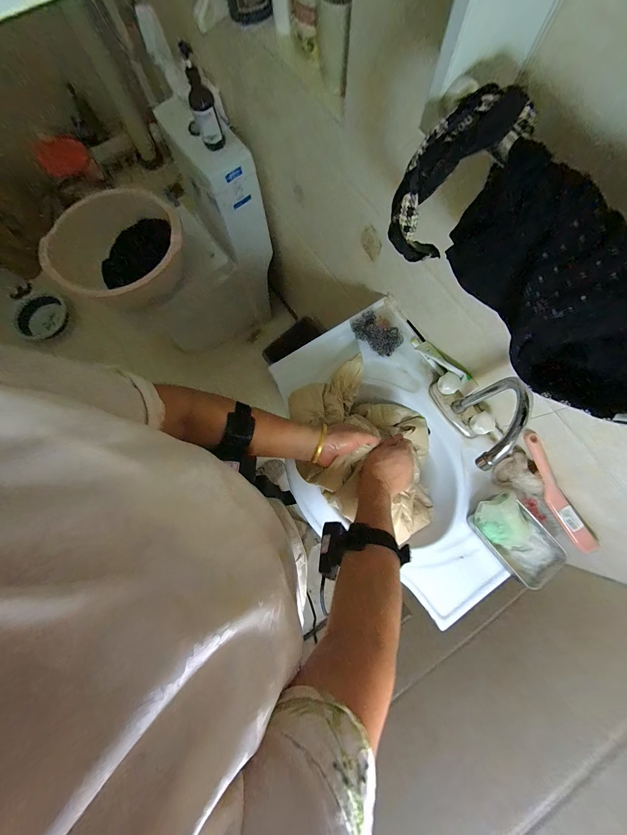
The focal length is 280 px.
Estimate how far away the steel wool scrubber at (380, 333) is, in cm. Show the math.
Edges: (355, 317), (398, 348)
Real span ≈ 11.4 cm
Apparent span = √((398 − 355)² + (348 − 317)²) = 53 px
Depth = focal length × real span ÷ apparent span = 280 × 11.4 ÷ 53 = 60.2 cm
